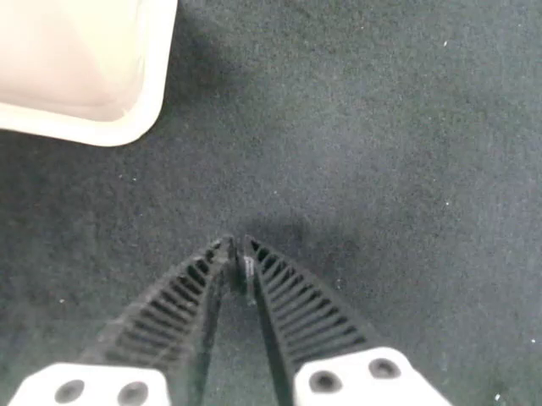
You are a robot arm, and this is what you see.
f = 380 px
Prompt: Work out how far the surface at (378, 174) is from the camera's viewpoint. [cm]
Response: 15.5 cm

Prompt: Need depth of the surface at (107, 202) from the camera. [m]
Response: 0.132 m

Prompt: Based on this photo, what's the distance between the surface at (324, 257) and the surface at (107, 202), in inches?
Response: 3.2 in

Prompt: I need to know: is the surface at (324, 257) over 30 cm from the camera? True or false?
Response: false

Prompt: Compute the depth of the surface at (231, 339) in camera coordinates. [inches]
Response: 5.4 in

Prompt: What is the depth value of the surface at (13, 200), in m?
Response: 0.125 m

